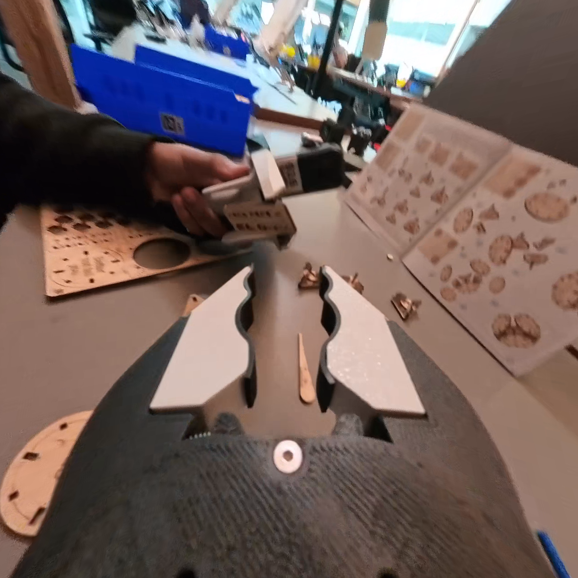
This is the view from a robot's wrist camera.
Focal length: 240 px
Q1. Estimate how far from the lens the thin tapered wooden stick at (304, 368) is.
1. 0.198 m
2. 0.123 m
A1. 1

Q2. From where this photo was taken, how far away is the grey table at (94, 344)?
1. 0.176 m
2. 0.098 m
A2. 1

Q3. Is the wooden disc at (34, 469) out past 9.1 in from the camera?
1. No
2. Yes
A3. 1

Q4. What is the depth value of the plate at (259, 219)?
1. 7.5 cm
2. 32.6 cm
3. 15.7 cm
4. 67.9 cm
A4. 3

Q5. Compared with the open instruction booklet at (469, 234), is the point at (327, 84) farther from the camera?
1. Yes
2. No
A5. 1

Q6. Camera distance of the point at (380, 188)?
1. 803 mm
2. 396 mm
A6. 2

